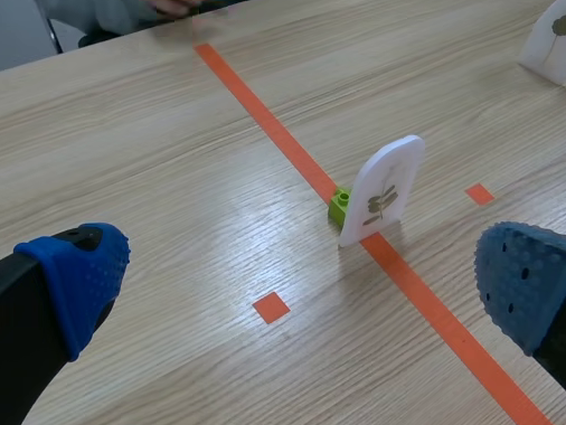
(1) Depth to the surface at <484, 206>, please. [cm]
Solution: 39.2 cm
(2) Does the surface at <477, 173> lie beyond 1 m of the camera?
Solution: No
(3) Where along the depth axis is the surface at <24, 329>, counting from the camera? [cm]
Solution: 7.7 cm
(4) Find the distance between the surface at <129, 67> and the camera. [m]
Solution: 0.492 m
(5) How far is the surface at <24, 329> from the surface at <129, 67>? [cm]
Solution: 47.1 cm
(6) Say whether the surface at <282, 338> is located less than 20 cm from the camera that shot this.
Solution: No
